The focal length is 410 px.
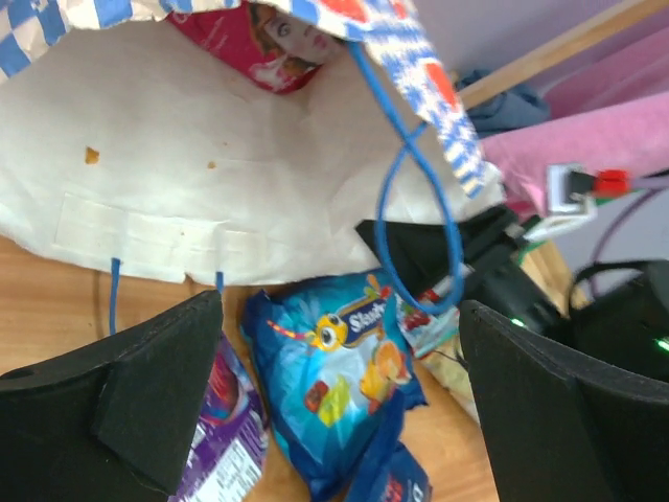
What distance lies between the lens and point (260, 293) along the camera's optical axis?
346 mm

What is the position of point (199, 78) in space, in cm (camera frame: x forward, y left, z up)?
(38.6, 13.5, 16.8)

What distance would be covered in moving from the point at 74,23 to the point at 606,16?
49.8 cm

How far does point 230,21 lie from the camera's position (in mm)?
370

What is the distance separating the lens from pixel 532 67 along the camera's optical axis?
1.550ft

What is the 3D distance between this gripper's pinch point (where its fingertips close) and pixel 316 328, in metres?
0.207

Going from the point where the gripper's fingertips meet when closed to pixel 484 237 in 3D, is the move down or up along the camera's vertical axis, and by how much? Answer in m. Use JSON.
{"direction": "up", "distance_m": 0.030}

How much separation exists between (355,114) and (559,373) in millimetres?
353

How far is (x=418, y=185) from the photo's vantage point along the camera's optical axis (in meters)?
0.321

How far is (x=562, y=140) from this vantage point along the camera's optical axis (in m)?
0.368

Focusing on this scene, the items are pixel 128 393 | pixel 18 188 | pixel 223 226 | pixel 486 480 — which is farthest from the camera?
pixel 486 480

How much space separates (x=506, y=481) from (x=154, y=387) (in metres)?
0.093

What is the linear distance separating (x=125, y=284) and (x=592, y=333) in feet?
1.060

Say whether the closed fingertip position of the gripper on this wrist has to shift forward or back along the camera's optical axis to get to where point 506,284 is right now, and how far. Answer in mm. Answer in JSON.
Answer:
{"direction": "forward", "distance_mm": 135}

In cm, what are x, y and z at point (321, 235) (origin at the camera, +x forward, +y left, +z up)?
(37.4, 1.8, 1.7)

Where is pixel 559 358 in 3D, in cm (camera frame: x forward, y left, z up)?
(9.1, -4.9, -2.3)

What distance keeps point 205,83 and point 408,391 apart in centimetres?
37.6

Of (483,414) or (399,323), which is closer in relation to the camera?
(483,414)

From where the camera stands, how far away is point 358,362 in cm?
38.1

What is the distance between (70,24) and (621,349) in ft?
0.950

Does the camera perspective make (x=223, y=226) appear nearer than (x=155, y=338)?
No

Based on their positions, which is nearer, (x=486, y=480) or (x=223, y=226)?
(x=223, y=226)

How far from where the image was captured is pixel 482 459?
560mm

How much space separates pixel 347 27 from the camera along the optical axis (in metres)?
0.180

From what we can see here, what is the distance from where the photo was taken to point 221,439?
297 mm

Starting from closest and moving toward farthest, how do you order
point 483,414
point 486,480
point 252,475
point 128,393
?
point 128,393, point 483,414, point 252,475, point 486,480

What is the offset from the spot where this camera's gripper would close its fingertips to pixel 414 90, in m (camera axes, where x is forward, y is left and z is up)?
(0.065, -0.040, 0.105)
